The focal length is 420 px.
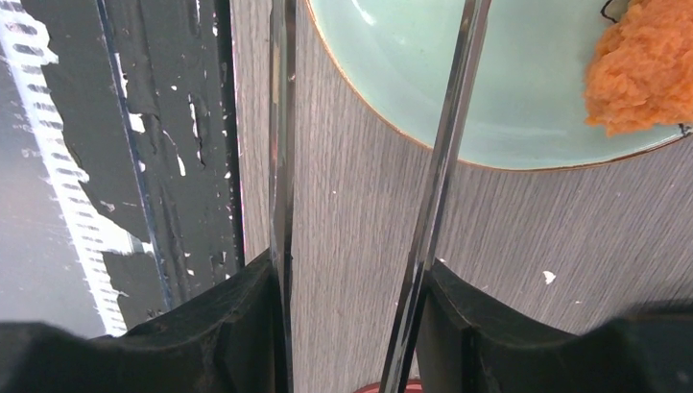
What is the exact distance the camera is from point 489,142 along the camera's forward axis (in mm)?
185

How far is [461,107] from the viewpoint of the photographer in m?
0.183

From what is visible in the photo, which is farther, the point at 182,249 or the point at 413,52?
the point at 182,249

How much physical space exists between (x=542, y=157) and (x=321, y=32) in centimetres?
11.0

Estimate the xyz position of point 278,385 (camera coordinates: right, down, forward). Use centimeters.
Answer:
(-2.0, 5.6, 12.2)

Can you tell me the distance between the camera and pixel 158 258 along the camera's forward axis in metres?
0.299

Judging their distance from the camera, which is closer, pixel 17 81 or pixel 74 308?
pixel 17 81

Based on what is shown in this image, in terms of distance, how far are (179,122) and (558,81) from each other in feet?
0.643

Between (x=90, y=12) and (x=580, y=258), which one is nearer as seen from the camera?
(x=90, y=12)

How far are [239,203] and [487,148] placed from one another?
15.2 cm

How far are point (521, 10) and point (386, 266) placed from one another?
6.32 inches

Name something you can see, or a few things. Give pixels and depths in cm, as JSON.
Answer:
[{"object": "pale green plate", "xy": [492, 95], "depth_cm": 18.1}]

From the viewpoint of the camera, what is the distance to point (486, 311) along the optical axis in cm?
8.3

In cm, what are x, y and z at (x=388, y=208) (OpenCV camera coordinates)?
(2.5, 0.7, 24.0)

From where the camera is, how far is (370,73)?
18.0 centimetres

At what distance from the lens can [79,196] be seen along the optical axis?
0.923 feet

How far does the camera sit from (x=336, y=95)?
211mm

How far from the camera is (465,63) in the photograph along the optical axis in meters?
0.180
